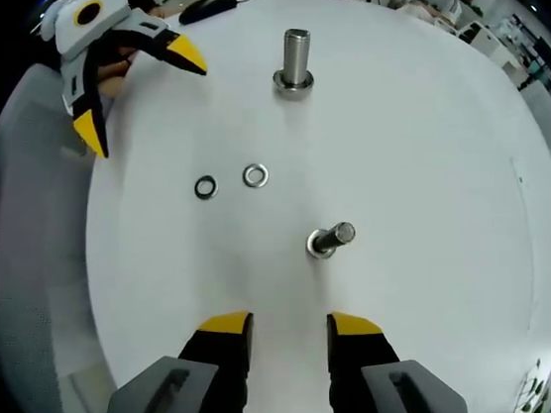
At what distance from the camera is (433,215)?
0.14 meters

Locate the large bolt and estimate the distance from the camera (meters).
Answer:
[295,64], 0.137 meters

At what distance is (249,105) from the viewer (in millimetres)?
172

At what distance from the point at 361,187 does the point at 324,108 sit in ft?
0.26

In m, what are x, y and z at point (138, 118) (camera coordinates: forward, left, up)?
(0.177, 0.147, 0.098)

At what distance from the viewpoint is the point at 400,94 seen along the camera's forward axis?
17.8 centimetres

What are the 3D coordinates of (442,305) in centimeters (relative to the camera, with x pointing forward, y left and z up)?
(12.1, -14.2, -8.0)

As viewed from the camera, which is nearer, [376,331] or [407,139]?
[376,331]

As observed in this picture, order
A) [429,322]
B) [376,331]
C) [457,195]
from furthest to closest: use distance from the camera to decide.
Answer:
[457,195]
[429,322]
[376,331]

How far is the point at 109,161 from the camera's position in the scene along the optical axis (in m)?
0.16

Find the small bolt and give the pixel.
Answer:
(330, 239)

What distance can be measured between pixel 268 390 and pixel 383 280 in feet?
0.39

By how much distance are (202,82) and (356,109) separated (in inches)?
6.14

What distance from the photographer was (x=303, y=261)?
136 millimetres

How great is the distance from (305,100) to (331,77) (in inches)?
1.91

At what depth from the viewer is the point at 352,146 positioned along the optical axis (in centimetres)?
15.9

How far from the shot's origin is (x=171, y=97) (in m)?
0.18

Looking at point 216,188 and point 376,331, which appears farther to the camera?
point 216,188

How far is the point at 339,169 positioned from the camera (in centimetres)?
15.3
